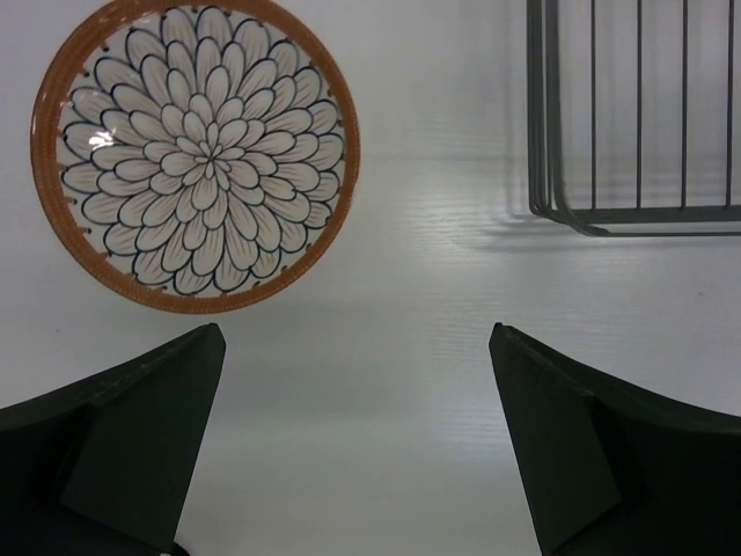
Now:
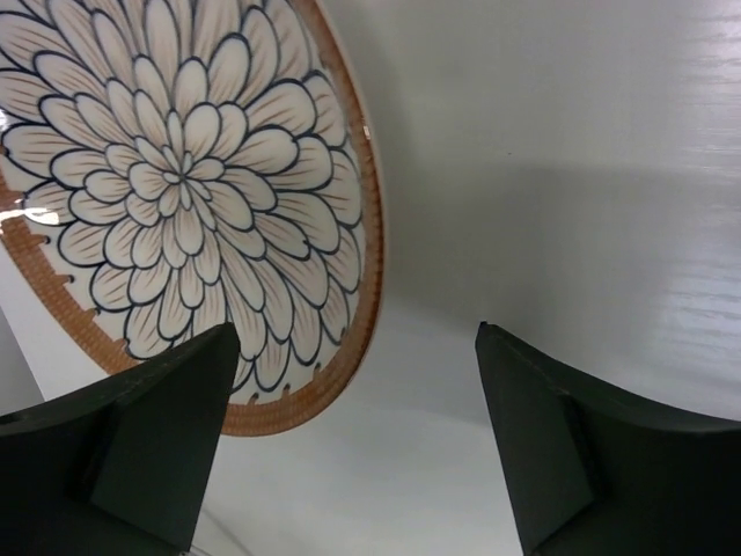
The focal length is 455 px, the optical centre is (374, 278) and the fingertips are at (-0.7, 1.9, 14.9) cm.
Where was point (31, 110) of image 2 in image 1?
[95, 115]
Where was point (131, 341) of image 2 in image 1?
[139, 274]
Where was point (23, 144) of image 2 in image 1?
[79, 135]
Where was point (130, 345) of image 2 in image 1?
[138, 276]
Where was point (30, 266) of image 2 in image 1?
[58, 217]
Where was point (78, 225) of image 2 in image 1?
[100, 195]
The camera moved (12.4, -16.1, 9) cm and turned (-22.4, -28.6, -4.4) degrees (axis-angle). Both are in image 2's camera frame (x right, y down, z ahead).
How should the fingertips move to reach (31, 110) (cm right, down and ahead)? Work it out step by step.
Same point in image 1: (95, 115)
Lens distortion: small
Corrected for the turn = (95, 115) rotated by (22.4, 28.6, 4.4) degrees = (343, -97)
Parallax in x = 343 − 31 = 312 px
Pixels from centre = 343 − 374 = -31 px
Depth = (focal length × move right − pixels from centre × move ahead) / parallax = (455 × 12.4 − (-31) × 9) / 312 = (5642 − (-279)) / 312 = 5921 / 312 = 19.0 cm
Right of the camera ≈ -14.5 cm
Down from the camera ≈ -7.1 cm
Offset = (right, down, depth) − fingertips = (-14.5, -7.1, 19.0) − (-0.7, 1.9, 14.9) = (-13.8, -9.0, 4.1) cm
Between the fingers? no
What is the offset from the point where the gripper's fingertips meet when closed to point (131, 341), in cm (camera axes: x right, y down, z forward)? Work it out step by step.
Same point in image 1: (139, 274)
Lens distortion: small
Corrected for the turn = (139, 274) rotated by (22.4, 28.6, 4.4) degrees = (386, 85)
Parallax in y = 85 − 341 = -256 px
Pixels from centre = 85 − 278 = -193 px
Depth = (focal length × move down − pixels from centre × move ahead) / parallax = (455 × (-16.1) − (-193) × 9) / (-256) = (-7325.5 − (-1737)) / (-256) = -5588.5 / (-256) = 21.8 cm
Right of the camera ≈ -11.8 cm
Down from the camera ≈ 3.0 cm
Offset = (right, down, depth) − fingertips = (-11.8, 3.0, 21.8) − (-0.7, 1.9, 14.9) = (-11.1, 1.1, 6.9) cm
Between the fingers? no
